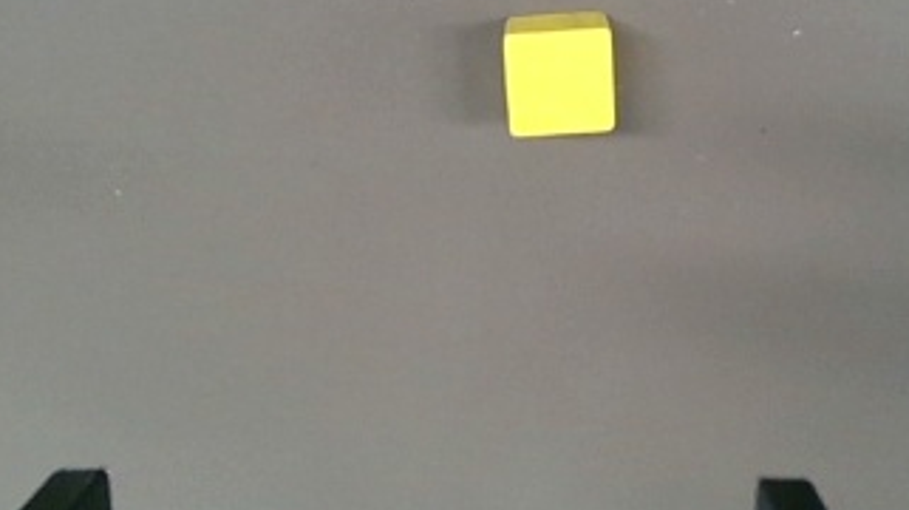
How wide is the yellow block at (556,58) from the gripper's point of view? 4.9 cm.
